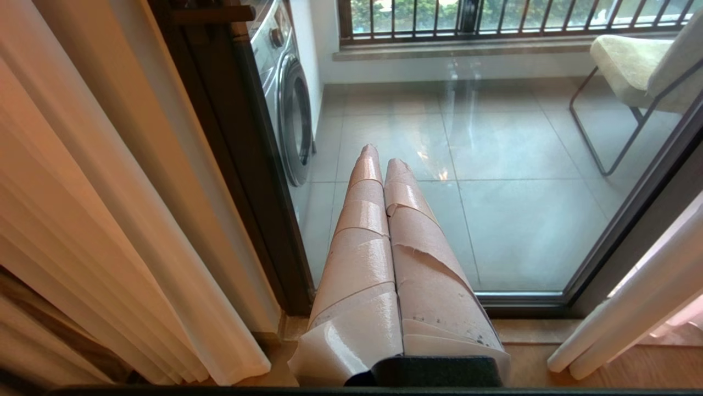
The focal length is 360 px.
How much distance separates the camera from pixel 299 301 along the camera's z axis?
3.801 ft

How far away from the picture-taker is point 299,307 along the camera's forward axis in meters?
1.184

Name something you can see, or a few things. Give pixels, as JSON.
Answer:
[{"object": "padded chair", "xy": [631, 65]}]
